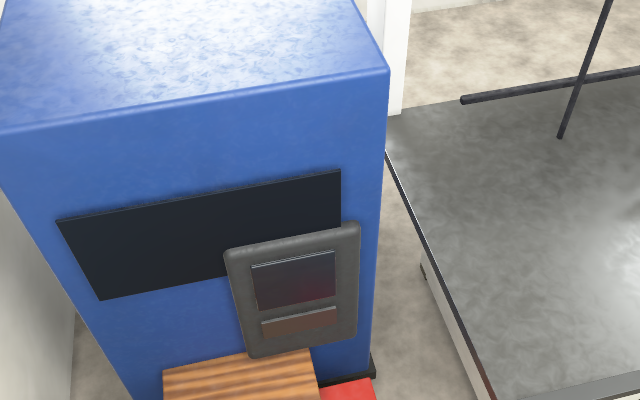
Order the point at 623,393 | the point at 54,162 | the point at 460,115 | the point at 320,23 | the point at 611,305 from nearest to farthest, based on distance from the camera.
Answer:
the point at 54,162, the point at 320,23, the point at 623,393, the point at 611,305, the point at 460,115

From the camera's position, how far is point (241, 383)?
2.39 m

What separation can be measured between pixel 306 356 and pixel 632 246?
1.40 m

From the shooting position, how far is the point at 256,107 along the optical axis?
1.57 metres

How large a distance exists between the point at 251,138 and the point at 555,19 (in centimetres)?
440.2

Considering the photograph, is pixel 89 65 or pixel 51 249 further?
pixel 51 249

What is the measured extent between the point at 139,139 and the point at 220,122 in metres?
0.22

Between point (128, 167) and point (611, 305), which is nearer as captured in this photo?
point (128, 167)

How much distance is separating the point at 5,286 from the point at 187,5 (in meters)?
1.43

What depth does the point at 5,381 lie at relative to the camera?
225.0cm

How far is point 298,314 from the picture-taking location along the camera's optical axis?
7.393ft

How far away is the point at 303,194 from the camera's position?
182.6 centimetres

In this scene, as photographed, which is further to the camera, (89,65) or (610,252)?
(610,252)

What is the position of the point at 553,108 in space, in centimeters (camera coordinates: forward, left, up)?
(293.6, -117.5, 46.0)

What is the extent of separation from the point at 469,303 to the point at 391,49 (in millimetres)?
1187

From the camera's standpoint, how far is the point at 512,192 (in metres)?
2.56

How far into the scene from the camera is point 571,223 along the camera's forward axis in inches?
95.72

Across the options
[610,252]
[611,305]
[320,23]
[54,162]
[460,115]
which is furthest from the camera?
[460,115]

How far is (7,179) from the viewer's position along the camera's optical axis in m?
1.55

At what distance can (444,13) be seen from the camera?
17.250 ft

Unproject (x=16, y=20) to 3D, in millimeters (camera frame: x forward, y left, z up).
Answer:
(1798, 935, 553)

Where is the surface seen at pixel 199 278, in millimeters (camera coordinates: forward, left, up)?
(2015, 416, -271)

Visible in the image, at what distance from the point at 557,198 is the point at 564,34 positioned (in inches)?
118.71
